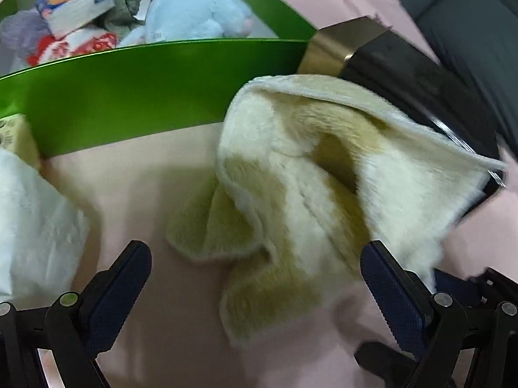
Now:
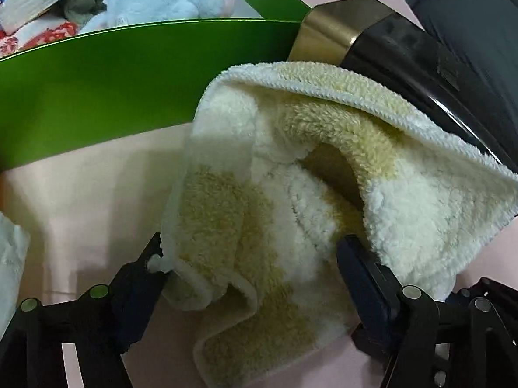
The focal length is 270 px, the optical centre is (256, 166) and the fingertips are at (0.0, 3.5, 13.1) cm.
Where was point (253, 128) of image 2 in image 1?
[271, 126]
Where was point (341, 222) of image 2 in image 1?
[339, 203]
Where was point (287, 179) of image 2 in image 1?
[296, 169]
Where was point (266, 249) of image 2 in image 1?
[280, 225]
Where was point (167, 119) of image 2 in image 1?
[198, 118]
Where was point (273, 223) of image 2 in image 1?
[285, 203]
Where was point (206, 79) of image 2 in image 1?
[234, 87]
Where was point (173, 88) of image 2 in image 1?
[203, 93]
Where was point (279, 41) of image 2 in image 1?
[290, 56]
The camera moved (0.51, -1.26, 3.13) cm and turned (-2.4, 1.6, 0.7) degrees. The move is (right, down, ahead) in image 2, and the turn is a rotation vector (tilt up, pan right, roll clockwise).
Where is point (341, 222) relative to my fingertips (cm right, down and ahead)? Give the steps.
Same point in image 1: (339, 203)
Lens distortion: small
With the camera's turn undone = (339, 203) rotated by (2.4, -1.6, -0.7) degrees = (331, 190)
Disparity in y = 190 − 222 = -32 px
Pixels from centre = 190 − 166 = 24 px
Depth = (focal length × move down − pixels from centre × move ahead) ÷ disparity = (270 × (-1.26) − 24 × 3.13) ÷ (-32) = (-340.2 − 75.12) ÷ (-32) = -415.32 ÷ (-32) = 13.0 cm
Right of the camera ≈ 4.3 cm
Down from the camera ≈ 2.9 cm
From the fingertips = (right, down, depth) − fingertips = (4.3, 2.9, 13.0) − (0.0, 3.5, 13.1) = (4.3, -0.6, -0.1) cm
Between the fingers? maybe
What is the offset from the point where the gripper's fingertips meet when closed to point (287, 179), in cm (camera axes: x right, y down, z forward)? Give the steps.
Same point in image 1: (296, 169)
Lens distortion: small
With the camera's turn undone = (296, 169) rotated by (2.4, -1.6, -0.7) degrees = (288, 157)
Disparity in y = 157 − 179 = -22 px
Pixels from centre = 157 − 166 = -9 px
Depth = (focal length × move down − pixels from centre × move ahead) ÷ disparity = (270 × (-1.26) − (-9) × 3.13) ÷ (-22) = (-340.2 − (-28.17)) ÷ (-22) = -312.03 ÷ (-22) = 14.2 cm
Right of the camera = (x − centre x) × depth ÷ focal length = (287 − 256) × 14.2 ÷ 270 = 1.6 cm
Down from the camera = (y − centre y) × depth ÷ focal length = (179 − 166) × 14.2 ÷ 270 = 0.7 cm
From the fingertips = (right, down, depth) − fingertips = (1.6, 0.7, 14.2) − (0.0, 3.5, 13.1) = (1.6, -2.8, 1.1) cm
Between the fingers? no
